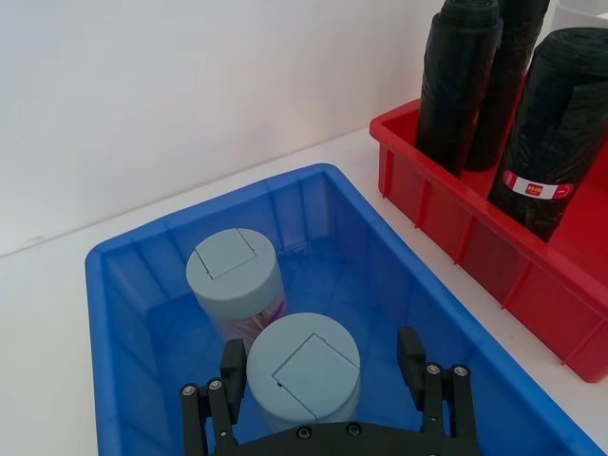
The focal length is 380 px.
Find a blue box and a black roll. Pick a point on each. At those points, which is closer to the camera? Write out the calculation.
Blue box: at (349, 270), depth ≈ 28.5 cm
Black roll: at (465, 30), depth ≈ 21.8 cm
Depths: 21.8 < 28.5
Closer to the camera: black roll
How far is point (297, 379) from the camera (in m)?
0.150
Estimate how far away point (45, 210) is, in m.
0.323
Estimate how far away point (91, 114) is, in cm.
29.4
